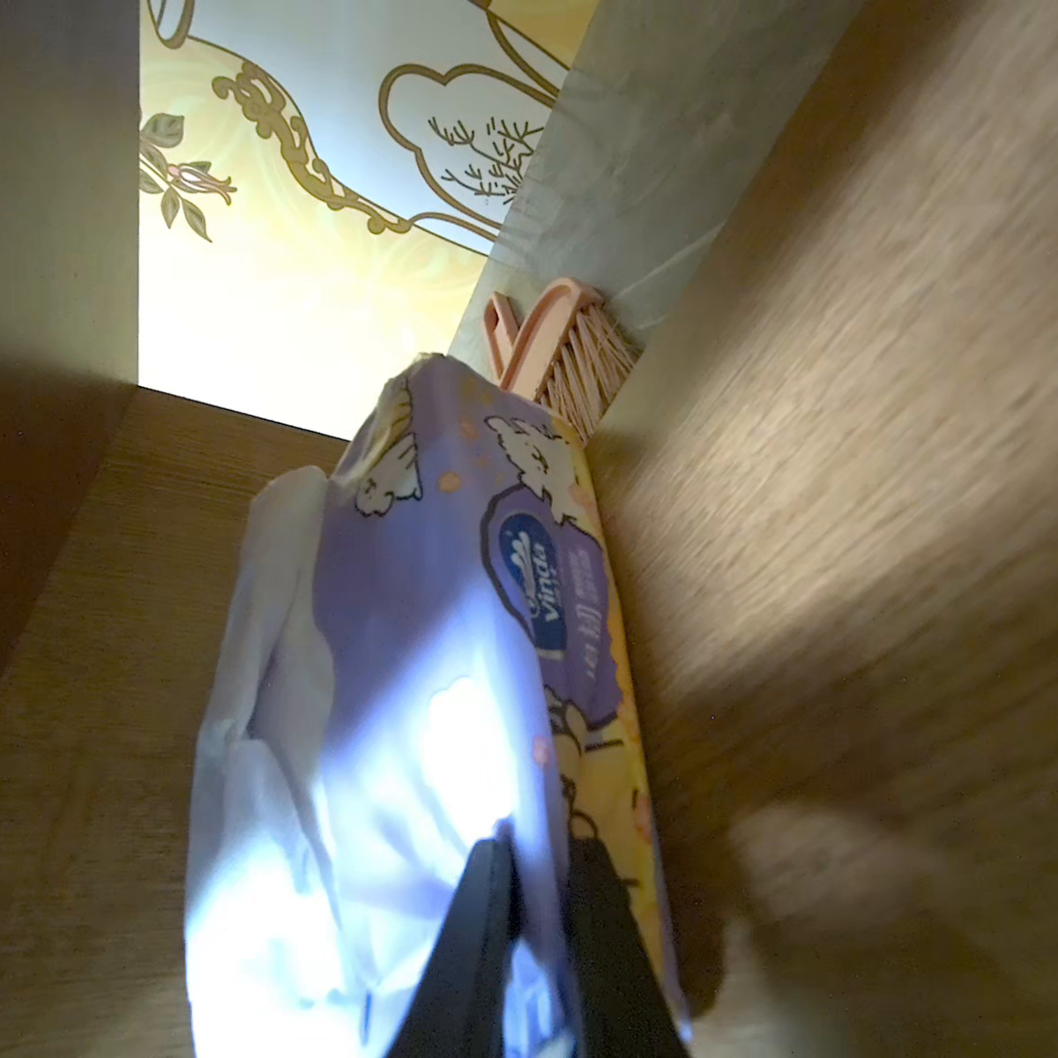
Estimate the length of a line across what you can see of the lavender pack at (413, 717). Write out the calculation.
Actual span ~ 8.9 cm
Endpoints: (198, 751), (630, 683)
Span in the image = sqrt((630 - 198)**2 + (751 - 683)**2) = 437 px
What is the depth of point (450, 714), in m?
0.100
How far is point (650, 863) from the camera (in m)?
0.103
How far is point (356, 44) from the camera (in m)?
0.334
